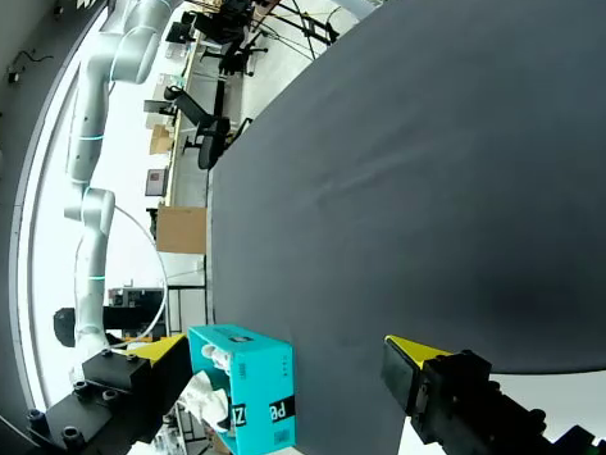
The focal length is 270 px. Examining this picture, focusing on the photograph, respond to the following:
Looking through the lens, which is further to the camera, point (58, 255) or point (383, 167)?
point (58, 255)

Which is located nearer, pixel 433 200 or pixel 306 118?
pixel 433 200

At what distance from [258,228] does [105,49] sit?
635 millimetres

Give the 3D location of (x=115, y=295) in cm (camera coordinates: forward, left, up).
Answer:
(228.1, 195.4, -69.9)

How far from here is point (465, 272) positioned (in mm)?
297

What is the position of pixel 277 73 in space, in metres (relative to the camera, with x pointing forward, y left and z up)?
(2.446, 0.240, 1.577)

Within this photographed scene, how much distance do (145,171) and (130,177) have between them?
227 millimetres

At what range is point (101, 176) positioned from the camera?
106.11 inches

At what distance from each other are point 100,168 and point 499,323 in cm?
382.3

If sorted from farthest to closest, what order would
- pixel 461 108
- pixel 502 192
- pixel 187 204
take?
pixel 187 204, pixel 461 108, pixel 502 192

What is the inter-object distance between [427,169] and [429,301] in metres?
0.185

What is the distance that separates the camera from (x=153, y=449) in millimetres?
2186

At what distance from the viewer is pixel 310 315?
0.538 metres

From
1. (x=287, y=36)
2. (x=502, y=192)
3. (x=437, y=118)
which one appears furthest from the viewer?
(x=287, y=36)

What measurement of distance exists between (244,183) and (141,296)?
228.6 cm

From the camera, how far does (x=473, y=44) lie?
275 millimetres

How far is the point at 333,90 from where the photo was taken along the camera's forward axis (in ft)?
1.752

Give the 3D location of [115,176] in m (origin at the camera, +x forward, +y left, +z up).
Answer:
(2.805, 2.361, 0.683)

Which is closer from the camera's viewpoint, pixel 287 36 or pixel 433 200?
pixel 433 200

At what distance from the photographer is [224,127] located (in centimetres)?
247.1

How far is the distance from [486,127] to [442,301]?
239mm

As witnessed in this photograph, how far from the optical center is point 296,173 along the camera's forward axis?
2.048ft

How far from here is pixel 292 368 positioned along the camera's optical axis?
56.9 cm
